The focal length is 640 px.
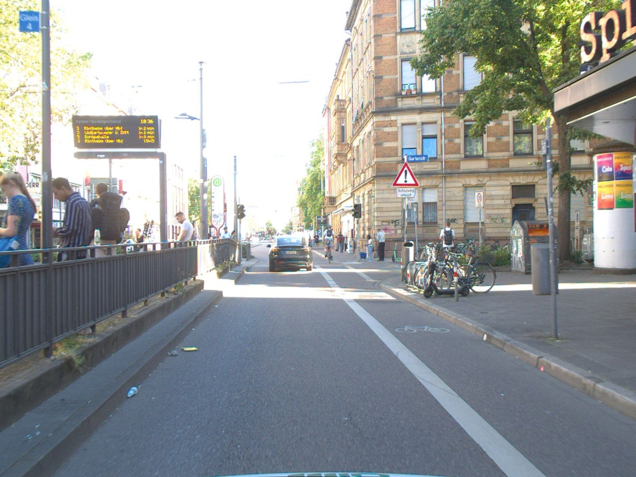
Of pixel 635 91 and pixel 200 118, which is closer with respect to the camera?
pixel 635 91

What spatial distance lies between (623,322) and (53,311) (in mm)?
8040

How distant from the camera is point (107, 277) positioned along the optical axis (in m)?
7.80

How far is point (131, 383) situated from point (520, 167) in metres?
34.0

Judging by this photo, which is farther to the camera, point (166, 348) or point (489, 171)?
point (489, 171)

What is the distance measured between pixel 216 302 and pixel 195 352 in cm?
571

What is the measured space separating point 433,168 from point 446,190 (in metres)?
1.45

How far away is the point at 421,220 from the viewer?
3852cm

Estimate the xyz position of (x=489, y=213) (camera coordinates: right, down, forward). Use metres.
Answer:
(9.99, -1.37, 37.55)

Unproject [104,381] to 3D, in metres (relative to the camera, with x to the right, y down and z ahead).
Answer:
(-2.05, 1.31, 6.13)

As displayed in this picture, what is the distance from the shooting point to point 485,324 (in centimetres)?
1020

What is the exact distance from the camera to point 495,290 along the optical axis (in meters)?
15.9

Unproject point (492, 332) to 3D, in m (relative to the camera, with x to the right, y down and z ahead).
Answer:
(2.61, 1.34, 9.66)

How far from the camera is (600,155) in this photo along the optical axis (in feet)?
70.2

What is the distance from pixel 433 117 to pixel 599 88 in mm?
29629

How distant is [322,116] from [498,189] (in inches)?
1770

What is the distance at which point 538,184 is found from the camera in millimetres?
36950

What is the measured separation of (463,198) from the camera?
37.9 meters

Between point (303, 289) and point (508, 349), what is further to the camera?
point (303, 289)

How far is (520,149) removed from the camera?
37.6 m

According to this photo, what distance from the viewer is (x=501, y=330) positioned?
380 inches

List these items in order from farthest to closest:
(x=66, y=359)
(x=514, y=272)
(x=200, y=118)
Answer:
(x=514, y=272)
(x=200, y=118)
(x=66, y=359)

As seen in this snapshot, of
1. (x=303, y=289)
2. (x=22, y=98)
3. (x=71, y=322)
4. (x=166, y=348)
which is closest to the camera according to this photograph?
(x=71, y=322)
